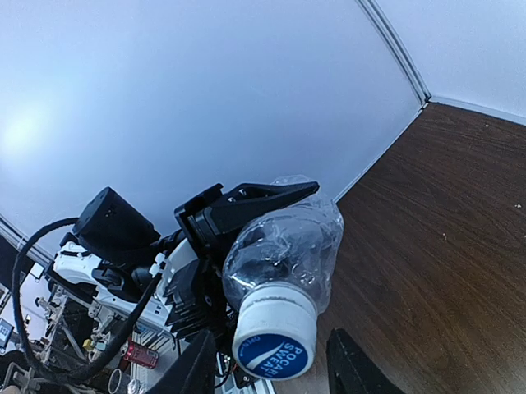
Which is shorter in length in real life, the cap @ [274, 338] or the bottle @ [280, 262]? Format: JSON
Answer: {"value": "cap"}
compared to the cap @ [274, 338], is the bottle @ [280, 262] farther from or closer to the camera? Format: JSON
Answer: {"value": "farther"}
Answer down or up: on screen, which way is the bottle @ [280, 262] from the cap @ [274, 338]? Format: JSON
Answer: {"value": "up"}
